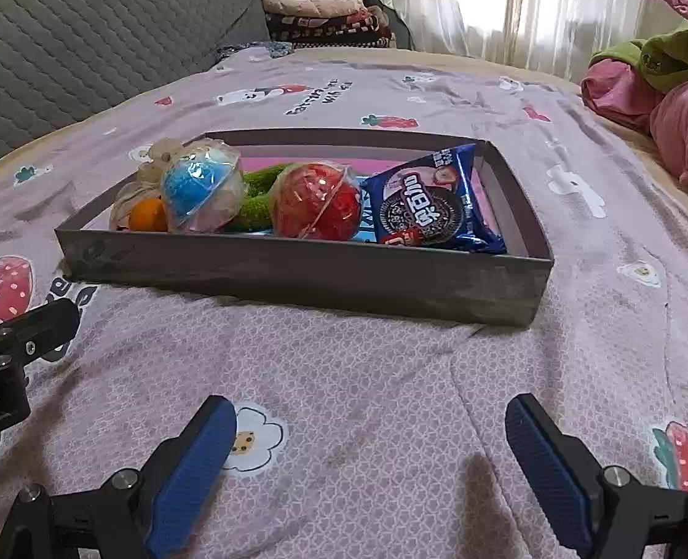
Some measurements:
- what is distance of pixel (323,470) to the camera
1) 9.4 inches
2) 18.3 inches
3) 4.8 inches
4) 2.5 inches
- 3)
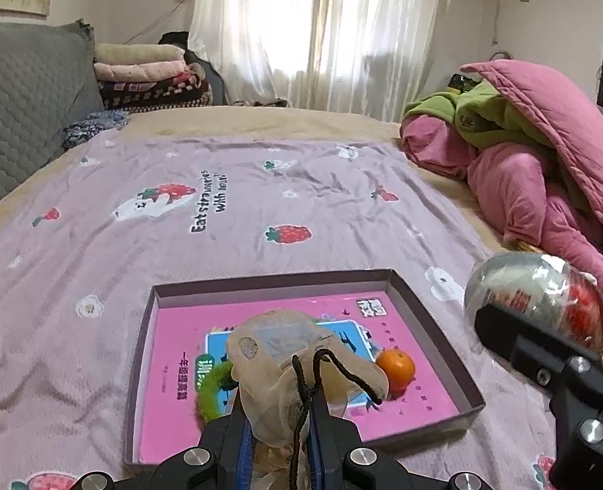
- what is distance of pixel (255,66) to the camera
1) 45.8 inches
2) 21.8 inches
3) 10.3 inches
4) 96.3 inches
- 4)
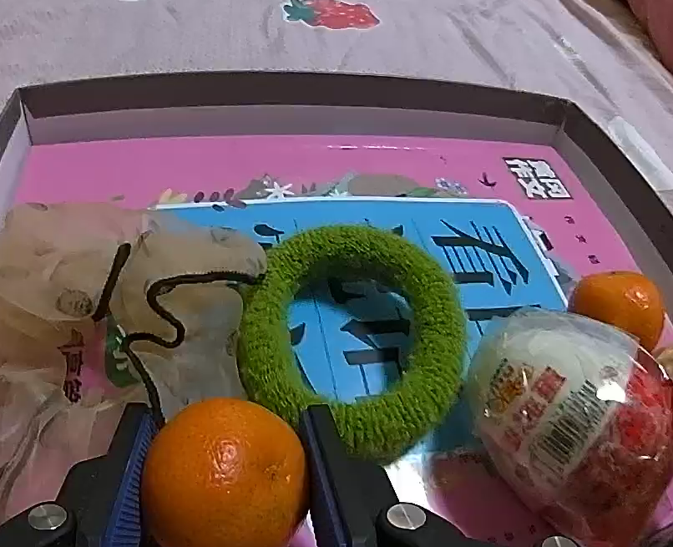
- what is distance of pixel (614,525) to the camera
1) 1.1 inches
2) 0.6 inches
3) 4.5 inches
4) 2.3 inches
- 3)
